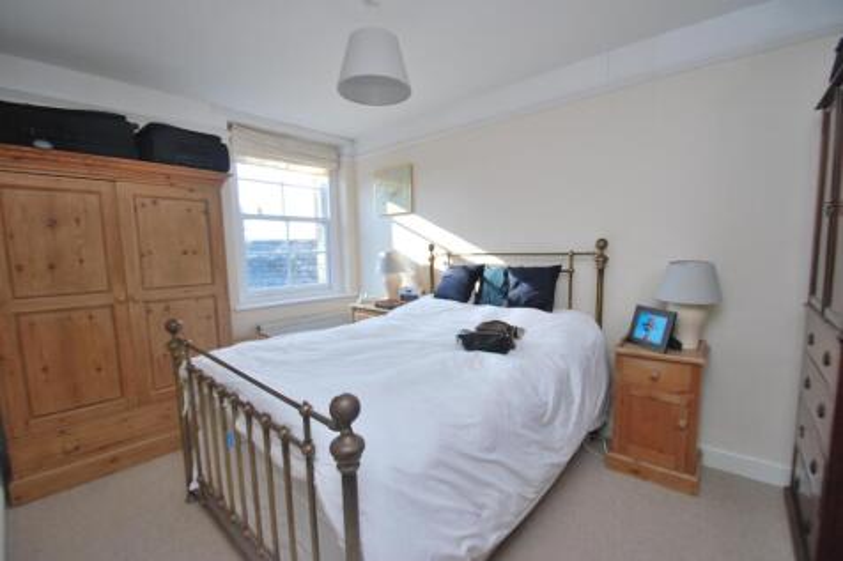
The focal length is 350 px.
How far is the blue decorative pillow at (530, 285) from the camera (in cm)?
246.4
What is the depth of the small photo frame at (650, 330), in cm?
204.5
